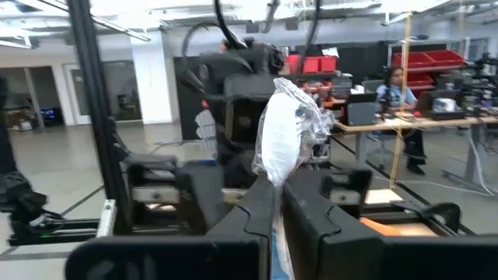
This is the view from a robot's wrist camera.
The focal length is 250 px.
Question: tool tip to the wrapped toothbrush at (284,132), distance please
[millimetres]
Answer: Approximately 23 mm.

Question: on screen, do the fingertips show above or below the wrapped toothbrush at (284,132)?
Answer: Below.

